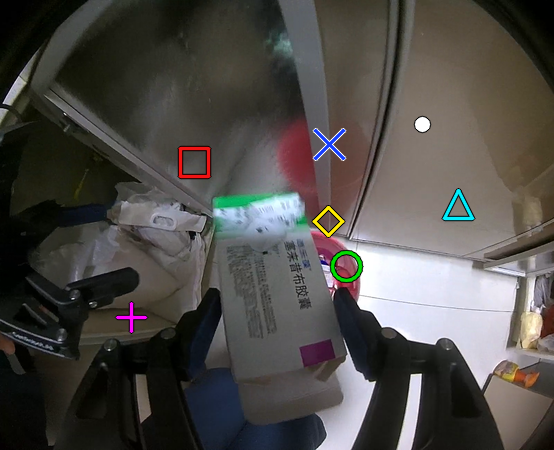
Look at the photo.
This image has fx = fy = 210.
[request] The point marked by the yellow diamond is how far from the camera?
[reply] ~43.1cm
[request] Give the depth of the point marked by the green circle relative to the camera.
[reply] ~39.5cm
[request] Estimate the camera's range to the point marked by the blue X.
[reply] ~19.0cm
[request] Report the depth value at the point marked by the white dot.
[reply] ~12.8cm
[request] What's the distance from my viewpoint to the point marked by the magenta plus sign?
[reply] ~39.8cm
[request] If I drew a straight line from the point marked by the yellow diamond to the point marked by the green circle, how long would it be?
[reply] ~10.2cm
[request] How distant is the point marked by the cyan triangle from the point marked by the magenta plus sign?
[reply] ~69.4cm
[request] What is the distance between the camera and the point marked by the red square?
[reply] ~29.3cm
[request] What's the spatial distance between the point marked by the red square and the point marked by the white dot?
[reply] ~30.0cm
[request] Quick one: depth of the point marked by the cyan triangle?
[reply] ~22.2cm
